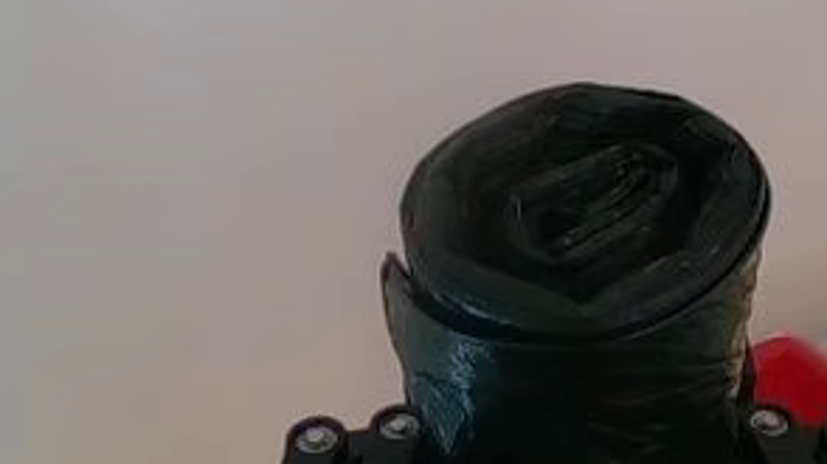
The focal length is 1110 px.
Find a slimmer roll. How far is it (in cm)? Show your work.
Location: (569, 293)
Endpoints: (389, 326), (744, 326)
Span in pixels = 744 - 389 = 355 px
Real span ≈ 4.6 cm
Depth = focal length · real span / span in pixels = 1110 · 4.6 / 355 = 14.4 cm
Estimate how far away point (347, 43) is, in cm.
39.5
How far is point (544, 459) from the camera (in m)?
0.144
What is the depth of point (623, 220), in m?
0.142
